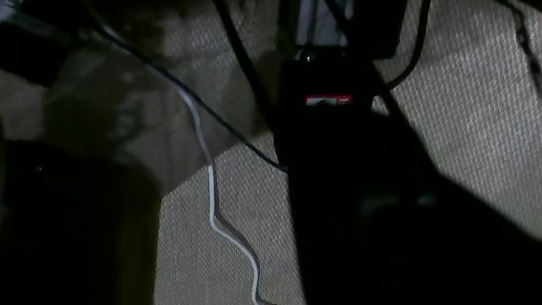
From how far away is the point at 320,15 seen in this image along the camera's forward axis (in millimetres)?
569

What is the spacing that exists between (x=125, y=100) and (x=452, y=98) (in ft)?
1.370

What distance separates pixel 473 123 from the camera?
2.492 ft

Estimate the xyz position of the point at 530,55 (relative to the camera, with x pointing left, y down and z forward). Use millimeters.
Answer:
(-302, -117, 705)

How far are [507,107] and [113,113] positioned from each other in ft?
1.655

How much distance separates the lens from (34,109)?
612mm

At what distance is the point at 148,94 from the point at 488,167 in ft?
1.606

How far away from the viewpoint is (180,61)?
1.960 feet

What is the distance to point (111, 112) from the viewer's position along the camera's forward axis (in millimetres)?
625

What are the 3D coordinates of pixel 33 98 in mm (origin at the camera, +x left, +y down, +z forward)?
(294, -67, 603)

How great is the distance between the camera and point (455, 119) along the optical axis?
75.0cm

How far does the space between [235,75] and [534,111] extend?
39.7 centimetres

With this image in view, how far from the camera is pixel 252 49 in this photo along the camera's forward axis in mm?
605

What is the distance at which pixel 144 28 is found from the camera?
566 millimetres

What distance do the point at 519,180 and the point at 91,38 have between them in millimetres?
626

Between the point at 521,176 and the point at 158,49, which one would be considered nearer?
the point at 158,49

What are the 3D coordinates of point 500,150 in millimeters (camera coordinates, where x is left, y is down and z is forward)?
(-302, -3, 791)

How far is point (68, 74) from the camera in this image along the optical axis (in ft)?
1.931

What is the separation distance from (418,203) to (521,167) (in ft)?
2.623
